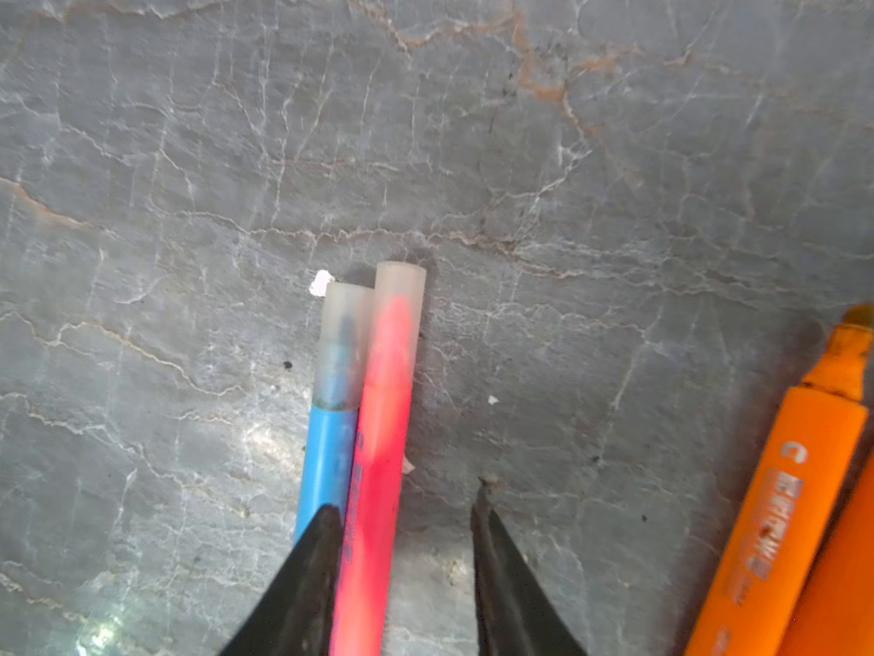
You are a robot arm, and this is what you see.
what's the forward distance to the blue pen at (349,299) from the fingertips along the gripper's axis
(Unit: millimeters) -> 40 millimeters from the fingertips.
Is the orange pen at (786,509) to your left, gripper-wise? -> no
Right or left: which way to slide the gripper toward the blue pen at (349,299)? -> Looks like left.
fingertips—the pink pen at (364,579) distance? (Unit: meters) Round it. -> About 0.03 meters from the pink pen at (364,579).
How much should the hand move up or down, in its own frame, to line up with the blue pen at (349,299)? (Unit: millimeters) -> It's 41 millimeters up in the gripper's frame.
